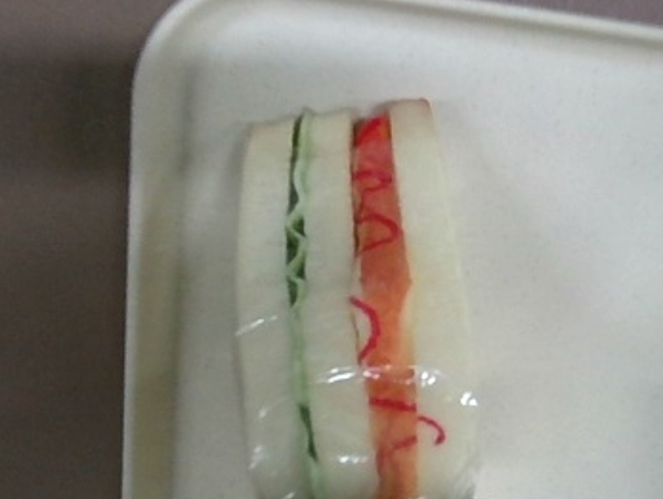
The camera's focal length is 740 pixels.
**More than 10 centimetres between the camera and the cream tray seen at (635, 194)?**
Yes.

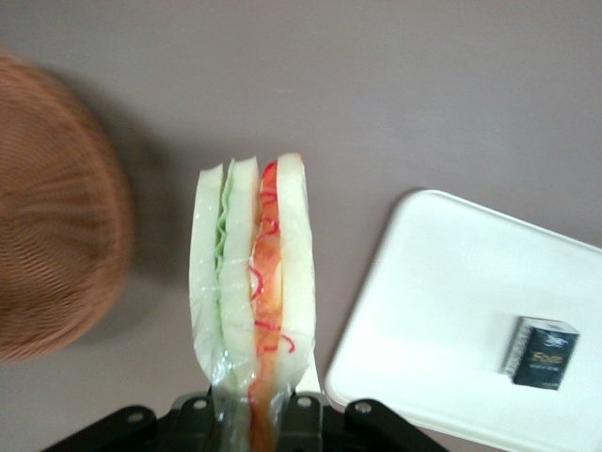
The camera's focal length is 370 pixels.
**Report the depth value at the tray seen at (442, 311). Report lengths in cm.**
40.4 centimetres.

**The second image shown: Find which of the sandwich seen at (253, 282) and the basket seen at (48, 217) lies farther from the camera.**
The basket.

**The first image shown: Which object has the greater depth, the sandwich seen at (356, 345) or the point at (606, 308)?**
The point at (606, 308).

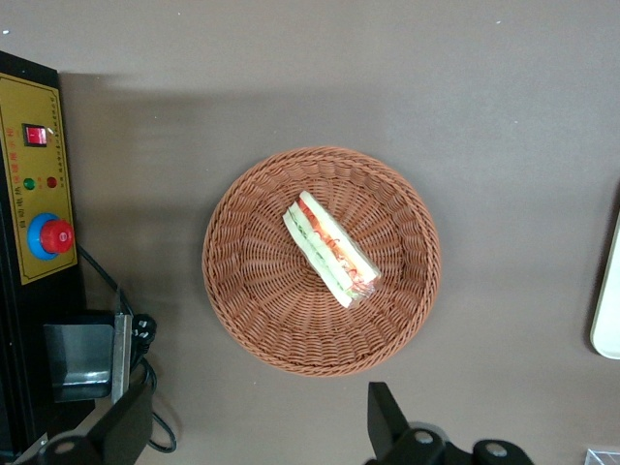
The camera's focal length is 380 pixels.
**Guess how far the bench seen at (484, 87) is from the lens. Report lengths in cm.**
46.7 centimetres.

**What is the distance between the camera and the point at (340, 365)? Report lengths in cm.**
49.2 centimetres.

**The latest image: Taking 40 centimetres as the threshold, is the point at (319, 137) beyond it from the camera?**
Yes.

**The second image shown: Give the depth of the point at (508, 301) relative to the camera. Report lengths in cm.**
40.3 centimetres.

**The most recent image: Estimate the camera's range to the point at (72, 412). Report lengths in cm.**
51.7 centimetres.

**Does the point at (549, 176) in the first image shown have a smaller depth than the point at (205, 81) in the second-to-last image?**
Yes.

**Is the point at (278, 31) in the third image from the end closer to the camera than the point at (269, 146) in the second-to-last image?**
Yes.

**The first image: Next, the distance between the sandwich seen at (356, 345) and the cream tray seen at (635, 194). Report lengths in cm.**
10.8 centimetres.

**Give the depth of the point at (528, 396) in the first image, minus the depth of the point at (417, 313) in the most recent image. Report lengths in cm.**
-24.3 centimetres.

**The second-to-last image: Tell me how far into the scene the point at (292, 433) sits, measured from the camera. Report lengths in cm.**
9.1 centimetres.

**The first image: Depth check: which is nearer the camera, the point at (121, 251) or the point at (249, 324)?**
The point at (249, 324).

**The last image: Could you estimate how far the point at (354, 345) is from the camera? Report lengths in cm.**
50.4 centimetres.

